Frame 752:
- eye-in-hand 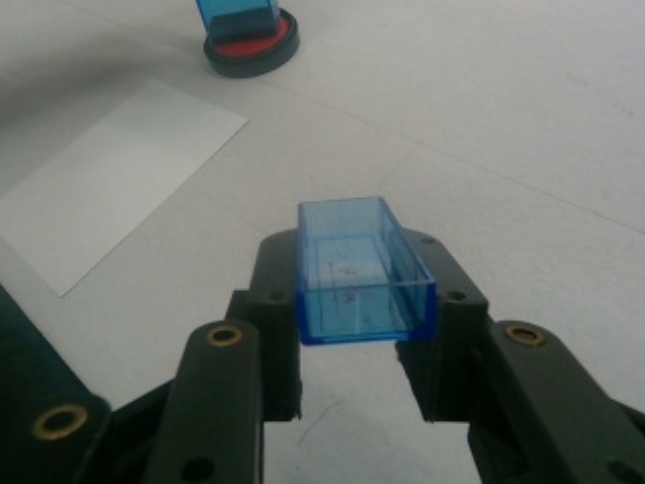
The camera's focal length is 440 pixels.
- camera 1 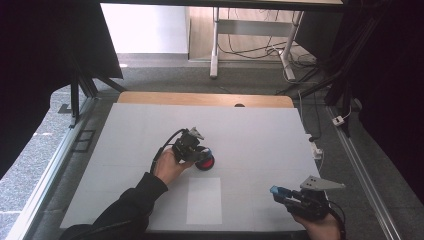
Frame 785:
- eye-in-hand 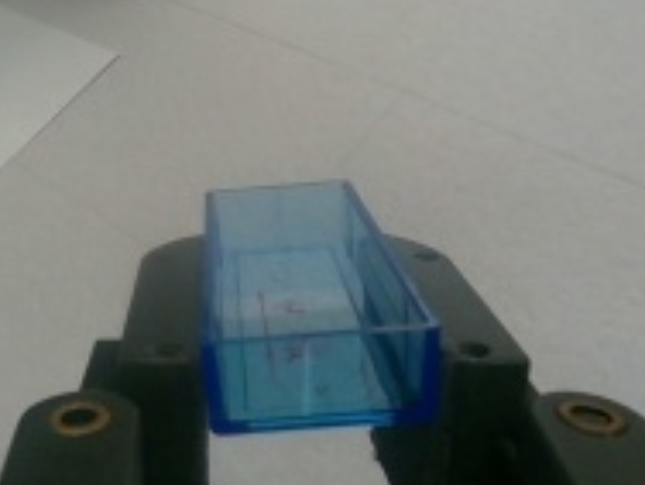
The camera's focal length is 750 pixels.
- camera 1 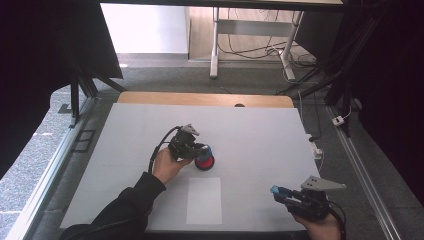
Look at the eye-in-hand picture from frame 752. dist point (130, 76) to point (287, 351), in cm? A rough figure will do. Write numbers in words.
thirty-two centimetres

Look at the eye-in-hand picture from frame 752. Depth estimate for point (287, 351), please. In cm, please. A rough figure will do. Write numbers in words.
eight centimetres

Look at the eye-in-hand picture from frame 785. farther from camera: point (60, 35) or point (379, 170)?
point (60, 35)

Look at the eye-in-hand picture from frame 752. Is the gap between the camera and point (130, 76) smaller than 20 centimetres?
no

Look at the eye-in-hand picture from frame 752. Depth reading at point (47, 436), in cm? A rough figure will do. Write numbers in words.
five centimetres

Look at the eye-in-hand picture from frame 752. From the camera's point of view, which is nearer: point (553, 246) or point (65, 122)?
point (553, 246)

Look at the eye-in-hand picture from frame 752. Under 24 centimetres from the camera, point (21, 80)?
no

